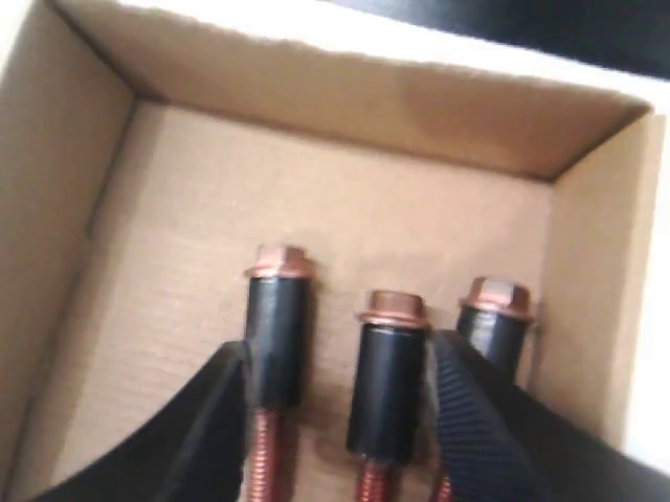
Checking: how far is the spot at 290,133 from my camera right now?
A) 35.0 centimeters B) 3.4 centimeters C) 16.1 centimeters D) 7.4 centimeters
C) 16.1 centimeters
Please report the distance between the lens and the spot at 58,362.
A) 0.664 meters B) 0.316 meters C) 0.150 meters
C) 0.150 meters
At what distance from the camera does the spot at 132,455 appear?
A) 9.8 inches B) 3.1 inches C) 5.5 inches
B) 3.1 inches
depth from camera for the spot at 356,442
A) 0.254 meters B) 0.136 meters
B) 0.136 meters
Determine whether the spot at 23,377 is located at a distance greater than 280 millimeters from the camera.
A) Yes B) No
B) No
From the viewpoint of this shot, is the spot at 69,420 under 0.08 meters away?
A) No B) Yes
A) No
